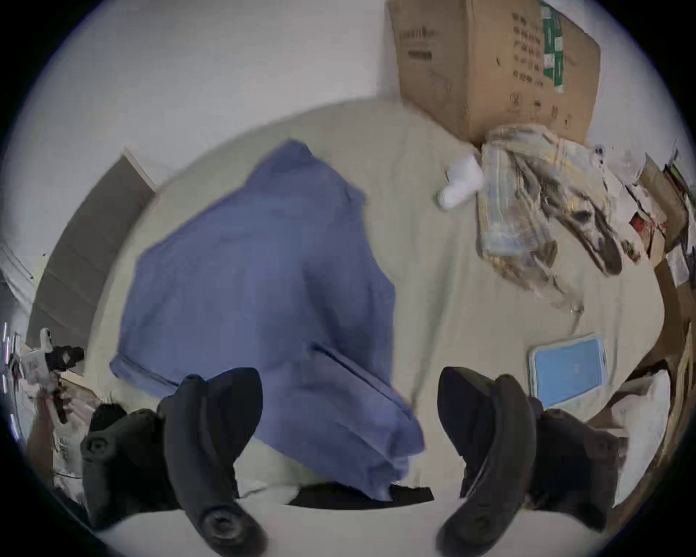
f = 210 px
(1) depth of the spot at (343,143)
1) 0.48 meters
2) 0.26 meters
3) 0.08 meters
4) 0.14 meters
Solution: 1)
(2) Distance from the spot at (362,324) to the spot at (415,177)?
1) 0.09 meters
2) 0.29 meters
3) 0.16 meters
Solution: 2)
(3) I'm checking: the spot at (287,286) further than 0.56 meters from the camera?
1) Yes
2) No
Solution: 2)
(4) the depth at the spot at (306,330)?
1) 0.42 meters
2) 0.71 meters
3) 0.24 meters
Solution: 3)
